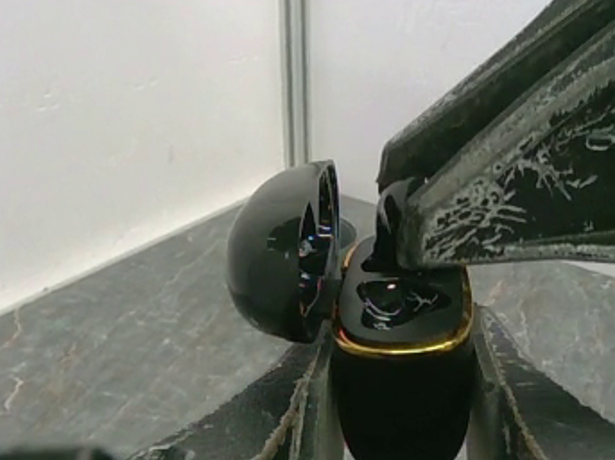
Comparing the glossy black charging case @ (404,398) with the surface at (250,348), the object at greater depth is the surface at (250,348).
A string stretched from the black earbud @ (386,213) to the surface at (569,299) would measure 64.2 centimetres.
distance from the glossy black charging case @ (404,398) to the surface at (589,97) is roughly 5.9 centimetres
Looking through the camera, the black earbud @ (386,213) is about 13.1 centimetres away.
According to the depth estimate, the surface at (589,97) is 11.2 centimetres from the camera.
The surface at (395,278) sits 12.5 centimetres from the camera.
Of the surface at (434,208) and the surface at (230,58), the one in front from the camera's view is the surface at (434,208).
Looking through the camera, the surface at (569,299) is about 71.2 centimetres away.
